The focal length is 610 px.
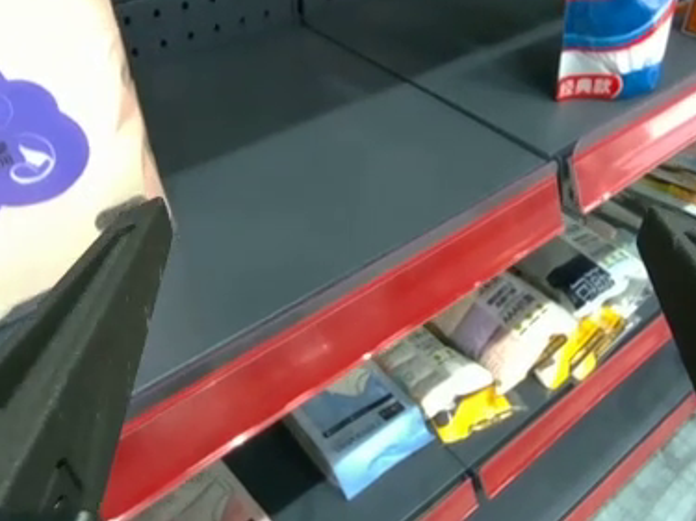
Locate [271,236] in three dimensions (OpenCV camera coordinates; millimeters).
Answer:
(-44, -14, 349)

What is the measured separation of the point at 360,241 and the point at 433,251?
4.2 centimetres

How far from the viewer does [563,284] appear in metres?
0.77

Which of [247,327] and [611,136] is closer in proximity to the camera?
[247,327]

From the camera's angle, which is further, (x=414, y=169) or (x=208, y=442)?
(x=414, y=169)

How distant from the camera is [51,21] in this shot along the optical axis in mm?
243

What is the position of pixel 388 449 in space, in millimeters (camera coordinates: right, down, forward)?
(44, 210, 681)

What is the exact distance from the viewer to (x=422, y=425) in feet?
2.31

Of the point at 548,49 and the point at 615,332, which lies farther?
the point at 615,332

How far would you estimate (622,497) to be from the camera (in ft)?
3.90

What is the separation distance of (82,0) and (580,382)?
71.4 cm

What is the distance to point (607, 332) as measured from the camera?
77.5 cm

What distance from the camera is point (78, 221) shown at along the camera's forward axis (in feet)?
0.98

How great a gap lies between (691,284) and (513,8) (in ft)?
1.81

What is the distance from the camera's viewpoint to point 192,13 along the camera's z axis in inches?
20.48

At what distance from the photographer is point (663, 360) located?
122.1 centimetres

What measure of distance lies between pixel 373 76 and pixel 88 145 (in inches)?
10.75
